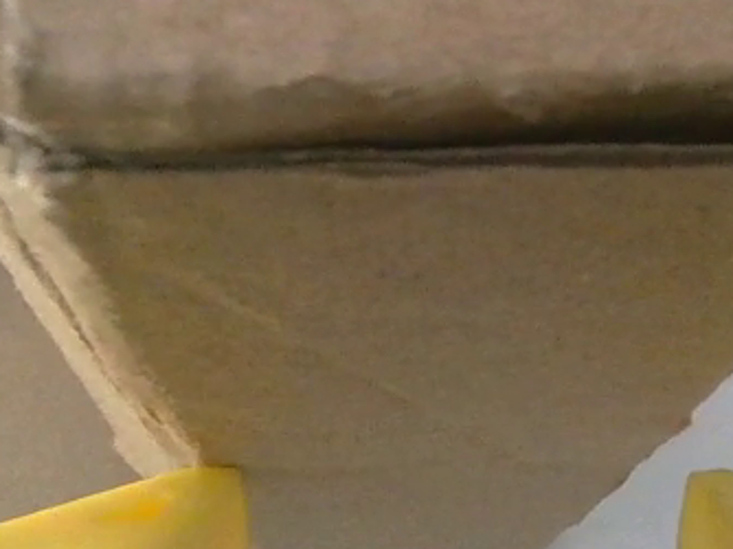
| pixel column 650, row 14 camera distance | 5.3 centimetres. |
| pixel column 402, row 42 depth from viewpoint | 5.1 centimetres. |
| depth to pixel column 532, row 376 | 8.1 centimetres. |
